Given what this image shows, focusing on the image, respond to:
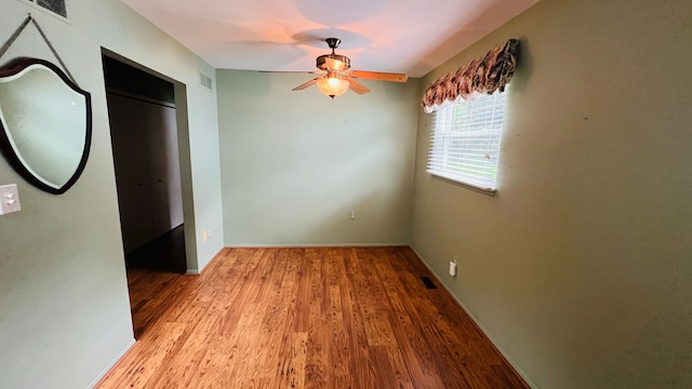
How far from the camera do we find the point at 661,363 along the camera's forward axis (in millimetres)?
1093

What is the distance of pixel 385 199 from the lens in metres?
4.12

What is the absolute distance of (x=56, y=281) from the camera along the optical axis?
58.1 inches

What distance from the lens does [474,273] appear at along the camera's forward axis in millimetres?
2482

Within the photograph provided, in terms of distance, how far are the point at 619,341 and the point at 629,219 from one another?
0.54 m

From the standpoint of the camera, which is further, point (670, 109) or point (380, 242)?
point (380, 242)

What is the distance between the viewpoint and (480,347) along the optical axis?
2150 millimetres

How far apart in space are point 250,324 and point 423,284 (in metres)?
1.80

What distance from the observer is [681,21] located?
103cm

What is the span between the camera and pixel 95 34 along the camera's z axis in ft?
5.58

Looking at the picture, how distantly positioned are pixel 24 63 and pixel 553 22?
2.68 m

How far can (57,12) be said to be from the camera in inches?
57.2

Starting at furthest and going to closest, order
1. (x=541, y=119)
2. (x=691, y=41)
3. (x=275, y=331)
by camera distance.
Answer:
(x=275, y=331), (x=541, y=119), (x=691, y=41)

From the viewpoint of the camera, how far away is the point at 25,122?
130 cm

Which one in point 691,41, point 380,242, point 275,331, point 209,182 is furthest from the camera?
point 380,242

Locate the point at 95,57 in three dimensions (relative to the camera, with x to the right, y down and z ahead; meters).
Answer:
(-1.50, -0.82, 1.71)

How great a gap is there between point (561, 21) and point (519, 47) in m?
0.34

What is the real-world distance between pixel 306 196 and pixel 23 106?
2923 millimetres

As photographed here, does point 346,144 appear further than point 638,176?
Yes

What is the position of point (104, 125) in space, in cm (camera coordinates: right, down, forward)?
(-151, -43, 179)

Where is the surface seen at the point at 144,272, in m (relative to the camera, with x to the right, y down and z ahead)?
(-2.28, 0.89, 3.23)

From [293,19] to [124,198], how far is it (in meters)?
3.07

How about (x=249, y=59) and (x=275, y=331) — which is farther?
(x=249, y=59)
